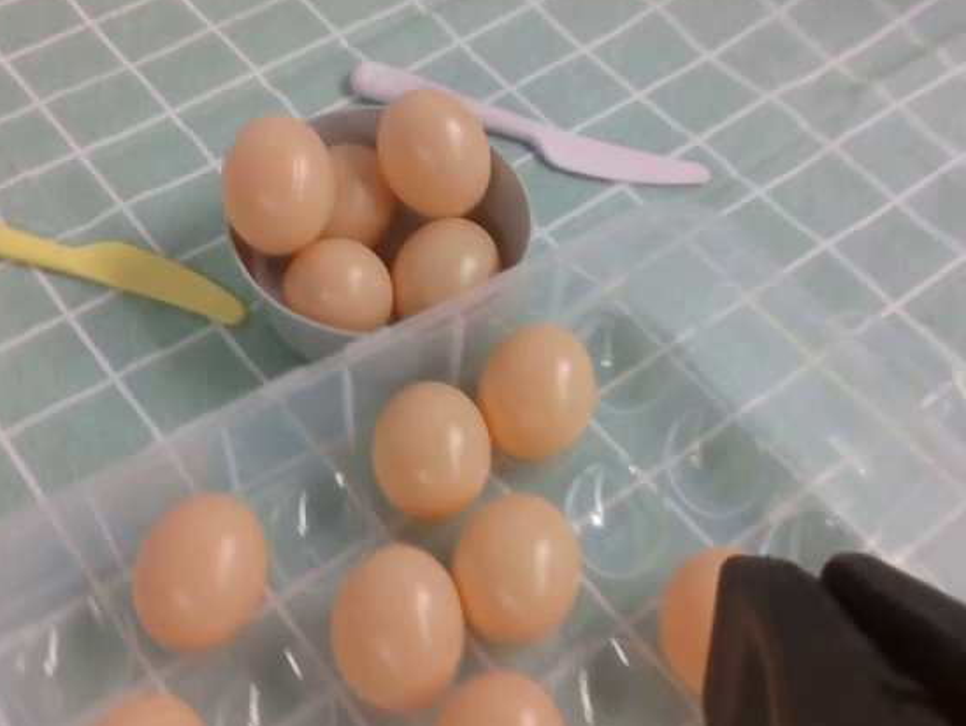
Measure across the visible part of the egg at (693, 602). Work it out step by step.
True span ≈ 4.2 cm
Edges: (674, 671), (709, 548)
Apparent span = √((709 - 674)² + (671 - 548)²) = 128 px
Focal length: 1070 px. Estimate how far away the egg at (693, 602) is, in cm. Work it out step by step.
Distance from the camera = focal length × true span / apparent span = 1070 × 4.2 / 128 = 35.1 cm
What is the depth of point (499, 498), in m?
0.366
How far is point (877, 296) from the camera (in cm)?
44.6
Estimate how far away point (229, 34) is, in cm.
54.0
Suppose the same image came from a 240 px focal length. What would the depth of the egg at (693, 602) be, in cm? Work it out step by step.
Distance from the camera = focal length × true span / apparent span = 240 × 4.2 / 128 = 7.9 cm
